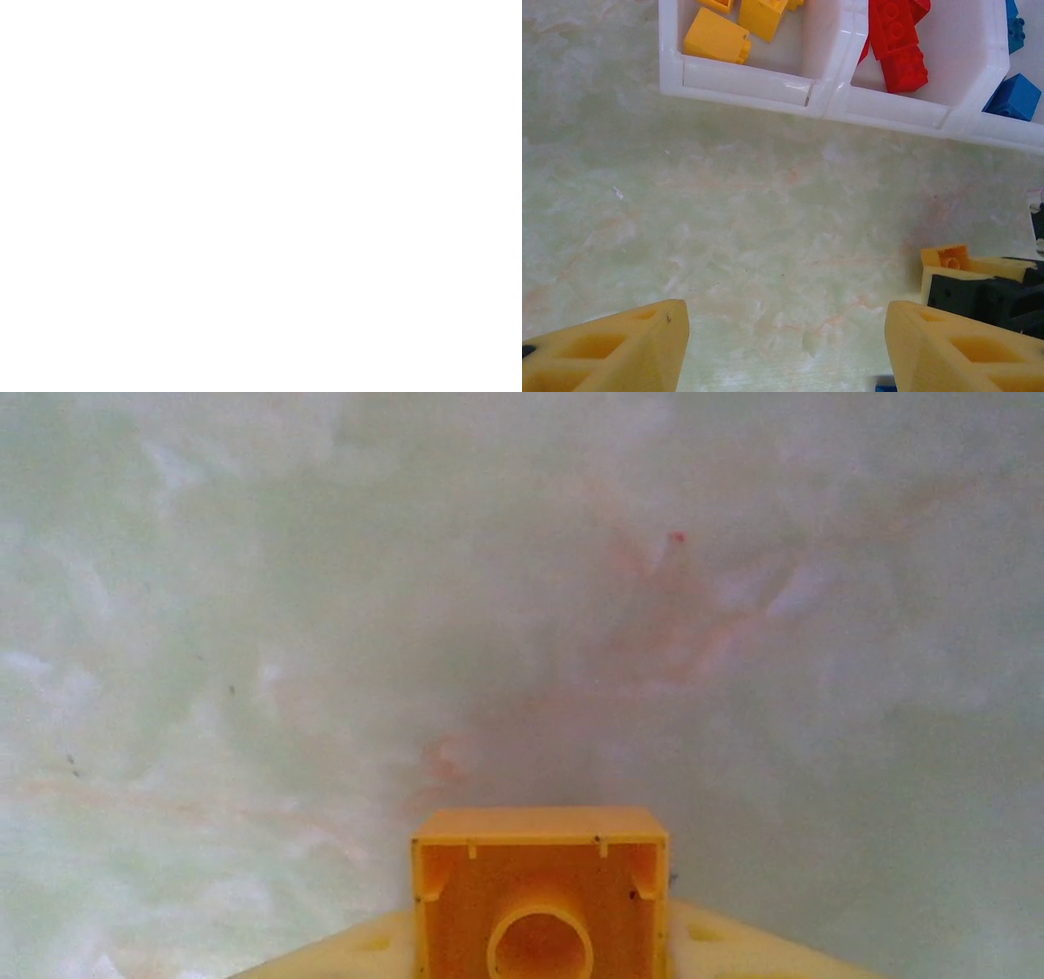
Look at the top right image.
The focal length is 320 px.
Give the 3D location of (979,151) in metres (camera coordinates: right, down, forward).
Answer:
(0.203, -0.045, 0.327)

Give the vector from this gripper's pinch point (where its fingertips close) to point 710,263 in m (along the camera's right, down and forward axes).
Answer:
(-0.056, 0.021, 0.144)

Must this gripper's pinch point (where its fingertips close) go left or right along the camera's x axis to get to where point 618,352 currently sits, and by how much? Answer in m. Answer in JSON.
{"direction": "left", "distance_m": 0.034}

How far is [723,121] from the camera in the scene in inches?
10.16

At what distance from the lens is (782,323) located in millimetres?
246

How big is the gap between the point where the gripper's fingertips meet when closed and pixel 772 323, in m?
0.16

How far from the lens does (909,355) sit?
7.7 cm

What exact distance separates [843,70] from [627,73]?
0.532 feet

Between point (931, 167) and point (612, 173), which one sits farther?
point (931, 167)

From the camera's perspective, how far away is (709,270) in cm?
23.8

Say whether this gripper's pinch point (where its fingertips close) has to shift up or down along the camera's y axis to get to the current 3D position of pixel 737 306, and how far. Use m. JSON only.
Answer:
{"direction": "down", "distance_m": 0.053}

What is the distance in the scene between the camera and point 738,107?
0.862 feet

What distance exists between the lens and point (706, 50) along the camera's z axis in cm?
22.8

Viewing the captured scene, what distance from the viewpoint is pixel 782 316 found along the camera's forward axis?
24.7 centimetres

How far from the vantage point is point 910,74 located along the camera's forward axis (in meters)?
0.28

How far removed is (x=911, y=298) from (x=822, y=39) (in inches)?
8.89

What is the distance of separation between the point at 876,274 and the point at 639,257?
190 mm

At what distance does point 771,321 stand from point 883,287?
0.10 meters

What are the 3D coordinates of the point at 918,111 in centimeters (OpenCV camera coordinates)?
(11.1, -6.9, 26.1)

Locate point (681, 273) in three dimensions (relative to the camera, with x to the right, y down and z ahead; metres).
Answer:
(-0.074, 0.056, 0.232)

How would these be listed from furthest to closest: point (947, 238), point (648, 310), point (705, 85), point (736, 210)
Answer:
point (947, 238) > point (736, 210) > point (705, 85) > point (648, 310)

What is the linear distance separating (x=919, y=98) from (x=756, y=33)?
162mm

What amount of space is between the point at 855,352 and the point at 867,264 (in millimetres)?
71

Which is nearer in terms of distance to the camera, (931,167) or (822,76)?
(822,76)

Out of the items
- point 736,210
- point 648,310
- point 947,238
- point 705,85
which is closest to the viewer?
point 648,310

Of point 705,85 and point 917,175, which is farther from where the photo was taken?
point 917,175

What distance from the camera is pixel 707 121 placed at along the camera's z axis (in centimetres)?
25.4
